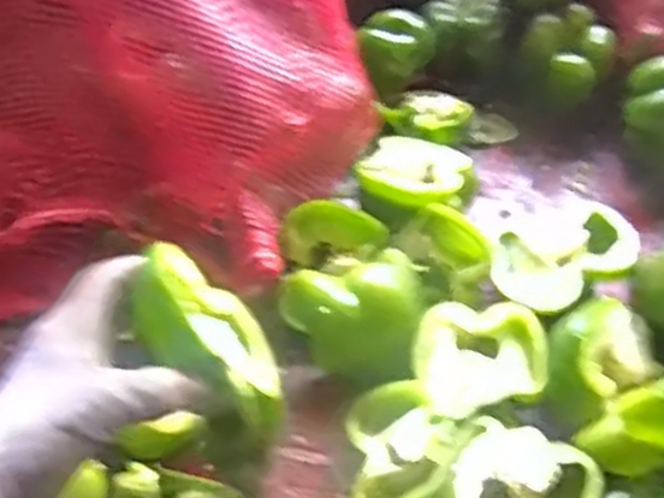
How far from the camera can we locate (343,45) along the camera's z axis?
684 millimetres

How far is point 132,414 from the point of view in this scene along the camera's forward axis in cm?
40.4

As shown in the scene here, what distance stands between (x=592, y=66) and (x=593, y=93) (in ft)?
0.08

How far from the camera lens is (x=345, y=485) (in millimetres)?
576

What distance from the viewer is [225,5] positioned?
609 mm

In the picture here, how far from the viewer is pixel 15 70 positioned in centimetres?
67.8

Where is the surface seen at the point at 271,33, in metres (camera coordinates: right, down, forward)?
(-0.042, -0.143, 0.623)

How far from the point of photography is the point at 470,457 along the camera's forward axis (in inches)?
21.70

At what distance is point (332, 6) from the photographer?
68.1 centimetres

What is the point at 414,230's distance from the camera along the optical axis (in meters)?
0.65

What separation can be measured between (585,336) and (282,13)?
0.30 metres

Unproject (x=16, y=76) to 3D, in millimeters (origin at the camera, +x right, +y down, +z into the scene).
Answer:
(-233, -126, 679)

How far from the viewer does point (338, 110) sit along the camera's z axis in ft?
2.10

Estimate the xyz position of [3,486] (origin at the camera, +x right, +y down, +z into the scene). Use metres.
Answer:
(-0.134, 0.097, 0.371)
